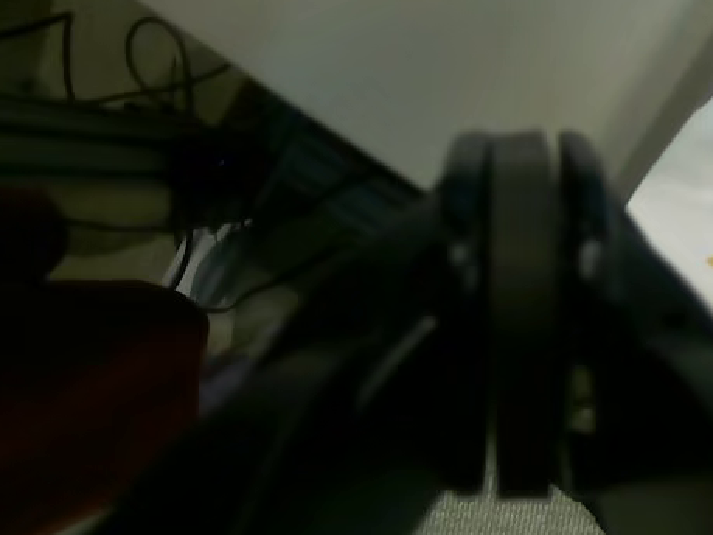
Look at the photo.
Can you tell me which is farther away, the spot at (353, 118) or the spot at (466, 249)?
The spot at (353, 118).
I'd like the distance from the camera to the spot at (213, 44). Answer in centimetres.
Approx. 22.4 cm.
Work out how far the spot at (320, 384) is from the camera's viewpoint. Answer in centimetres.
Approx. 8.0 cm.
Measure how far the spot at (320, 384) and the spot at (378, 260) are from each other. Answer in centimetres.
Approx. 2.1 cm.
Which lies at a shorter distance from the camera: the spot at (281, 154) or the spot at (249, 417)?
The spot at (249, 417).
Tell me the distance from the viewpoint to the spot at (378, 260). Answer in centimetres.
Approx. 9.6 cm.
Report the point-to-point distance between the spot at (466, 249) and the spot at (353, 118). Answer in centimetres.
Approx. 12.3 cm.
